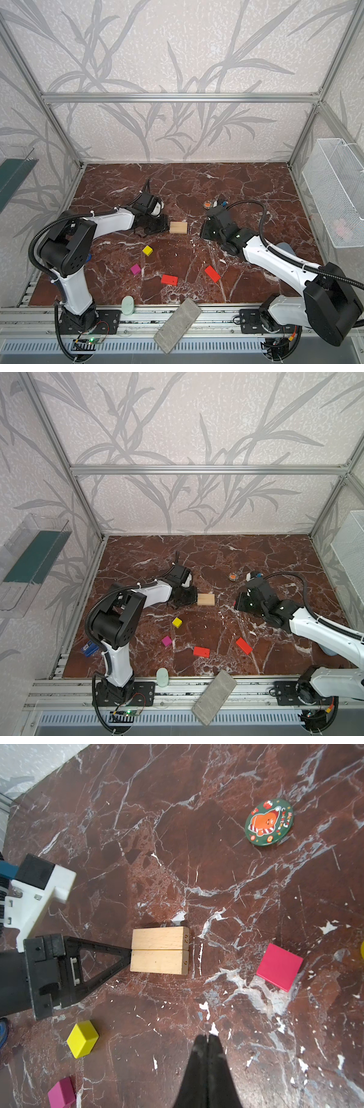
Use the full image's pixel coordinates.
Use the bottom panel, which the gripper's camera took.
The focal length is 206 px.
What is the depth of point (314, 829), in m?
0.198
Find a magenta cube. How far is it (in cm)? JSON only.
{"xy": [279, 967], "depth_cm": 17.8}
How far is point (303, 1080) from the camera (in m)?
0.170
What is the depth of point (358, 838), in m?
0.181
